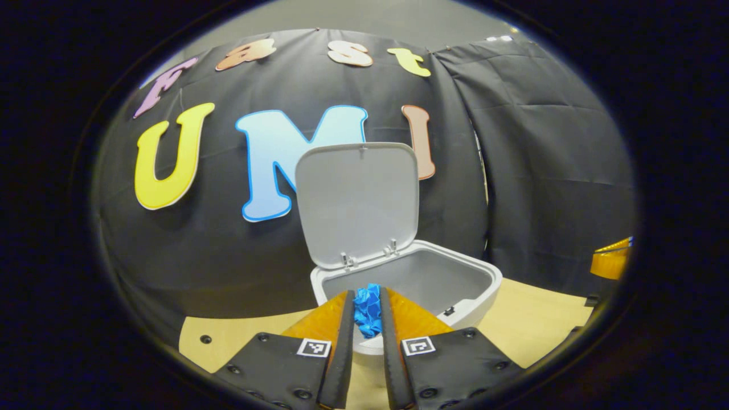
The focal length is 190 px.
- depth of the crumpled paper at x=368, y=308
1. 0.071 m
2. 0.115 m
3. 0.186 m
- 2
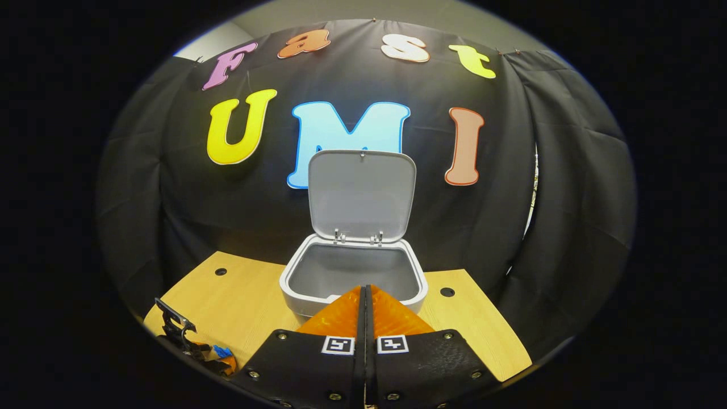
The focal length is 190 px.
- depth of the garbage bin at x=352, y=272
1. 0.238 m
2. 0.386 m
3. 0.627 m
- 2
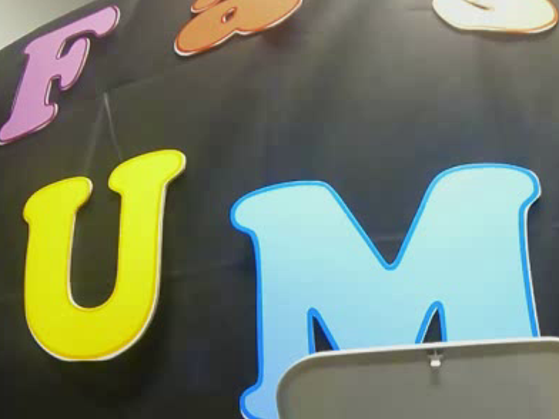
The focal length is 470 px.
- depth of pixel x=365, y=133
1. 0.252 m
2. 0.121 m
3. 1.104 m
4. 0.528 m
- 4
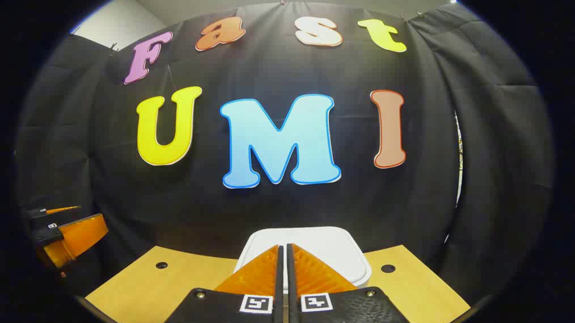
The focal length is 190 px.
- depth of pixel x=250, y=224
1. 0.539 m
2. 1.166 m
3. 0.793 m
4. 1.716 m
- 1
